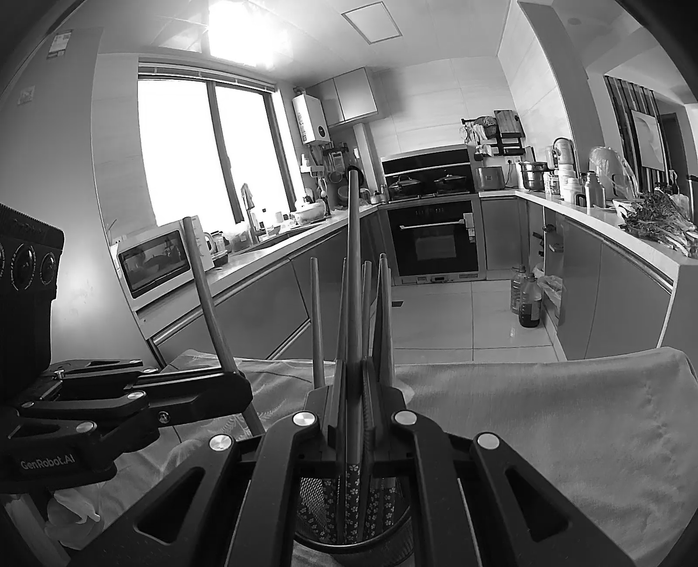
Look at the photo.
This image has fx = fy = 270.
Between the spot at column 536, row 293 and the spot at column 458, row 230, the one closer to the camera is the spot at column 536, row 293.
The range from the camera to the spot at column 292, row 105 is 203cm.
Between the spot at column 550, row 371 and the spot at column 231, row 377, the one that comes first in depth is the spot at column 231, row 377.
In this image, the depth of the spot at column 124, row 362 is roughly 11cm.
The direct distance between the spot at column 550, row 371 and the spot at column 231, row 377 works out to 32cm.
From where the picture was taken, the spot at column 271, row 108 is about 195cm away.
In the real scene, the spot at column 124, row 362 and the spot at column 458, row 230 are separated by 236cm, point to point.
